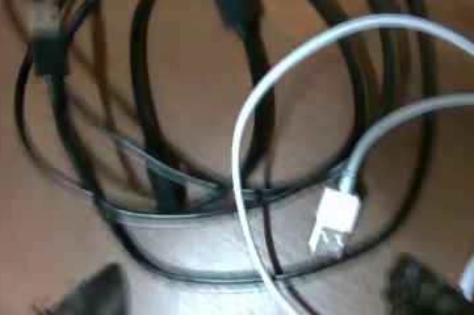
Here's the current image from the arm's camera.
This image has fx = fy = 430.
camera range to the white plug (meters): 0.168
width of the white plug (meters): 0.014
